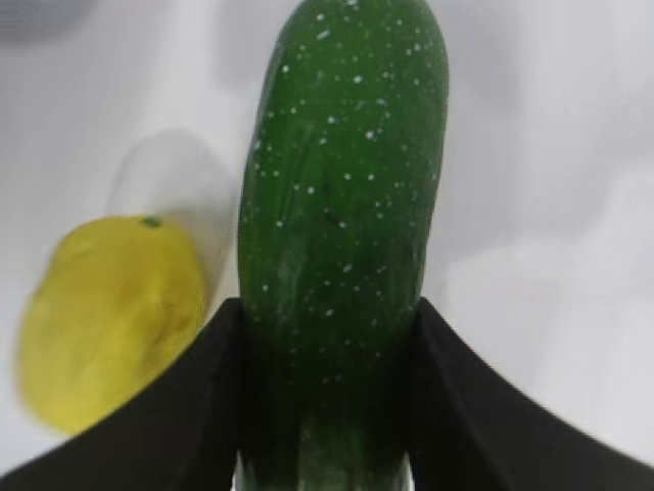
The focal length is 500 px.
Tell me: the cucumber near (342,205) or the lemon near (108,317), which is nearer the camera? The cucumber is nearer the lens.
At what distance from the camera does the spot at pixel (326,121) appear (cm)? 8.8cm or so.
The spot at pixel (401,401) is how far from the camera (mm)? Somewhere near 102mm.
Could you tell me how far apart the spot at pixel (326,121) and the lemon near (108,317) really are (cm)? 8.8cm or so.
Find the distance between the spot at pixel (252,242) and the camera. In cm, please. Somewhere near 9.7cm.
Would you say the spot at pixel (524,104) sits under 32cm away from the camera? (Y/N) Y.
